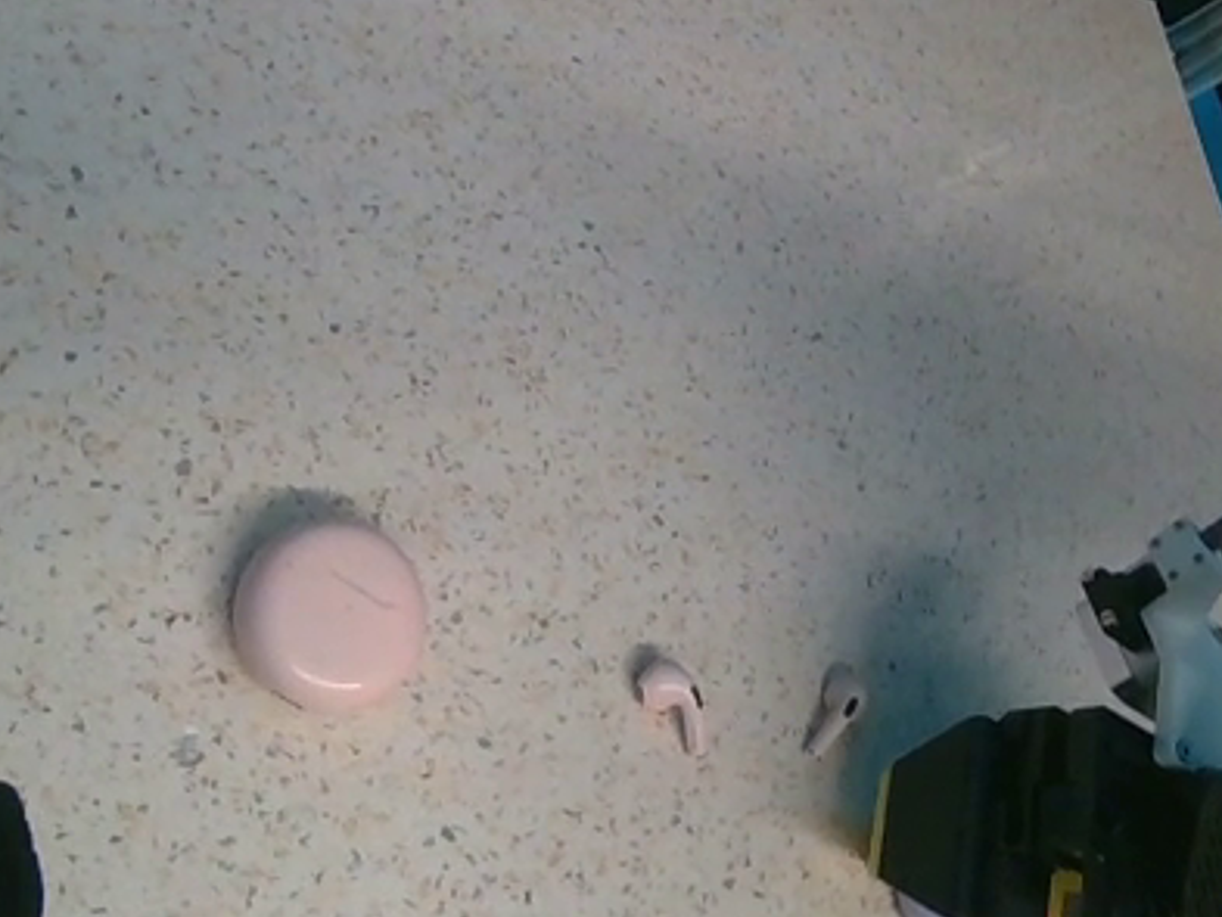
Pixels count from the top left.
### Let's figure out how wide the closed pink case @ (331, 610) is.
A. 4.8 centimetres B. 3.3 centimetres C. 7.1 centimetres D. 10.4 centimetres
A. 4.8 centimetres

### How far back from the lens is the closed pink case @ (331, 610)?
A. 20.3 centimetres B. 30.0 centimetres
B. 30.0 centimetres

